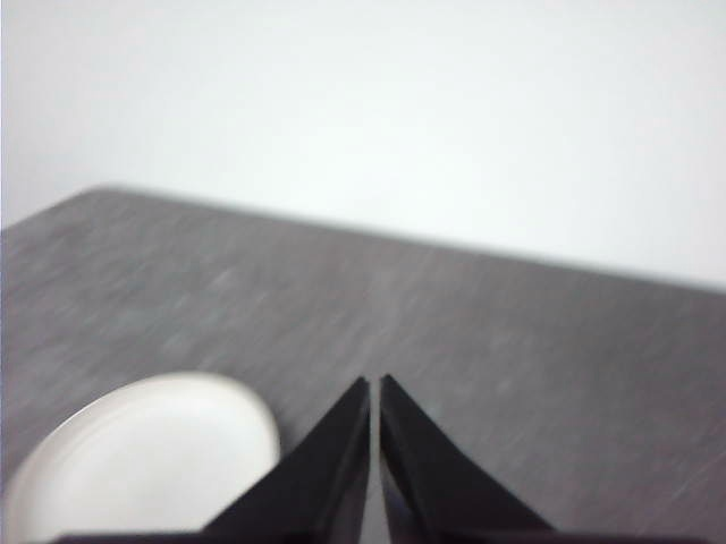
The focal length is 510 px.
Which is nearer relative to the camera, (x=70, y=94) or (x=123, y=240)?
(x=123, y=240)

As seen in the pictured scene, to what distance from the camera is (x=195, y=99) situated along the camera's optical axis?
816 millimetres

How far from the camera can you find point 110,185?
979mm

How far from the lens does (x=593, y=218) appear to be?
0.699m

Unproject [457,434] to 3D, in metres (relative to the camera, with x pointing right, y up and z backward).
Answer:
(0.081, -0.155, -0.483)

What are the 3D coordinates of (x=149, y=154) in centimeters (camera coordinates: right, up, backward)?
(-39.4, 20.5, -91.0)

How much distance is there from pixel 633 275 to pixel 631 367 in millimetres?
201

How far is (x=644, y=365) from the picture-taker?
0.562m

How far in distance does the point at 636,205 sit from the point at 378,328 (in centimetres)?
37.6

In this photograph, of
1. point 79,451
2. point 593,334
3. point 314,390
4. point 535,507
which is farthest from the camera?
point 593,334

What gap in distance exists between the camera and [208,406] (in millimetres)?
491

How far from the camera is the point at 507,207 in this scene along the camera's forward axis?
73.3 cm

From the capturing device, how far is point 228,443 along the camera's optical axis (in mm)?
468

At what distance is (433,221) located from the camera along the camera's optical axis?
78.6cm

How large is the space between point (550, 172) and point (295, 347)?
16.01 inches

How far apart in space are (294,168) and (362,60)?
0.209m

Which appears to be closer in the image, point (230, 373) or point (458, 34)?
point (230, 373)

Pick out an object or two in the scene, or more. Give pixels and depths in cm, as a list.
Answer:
- white plate (149,452): 46.3 cm
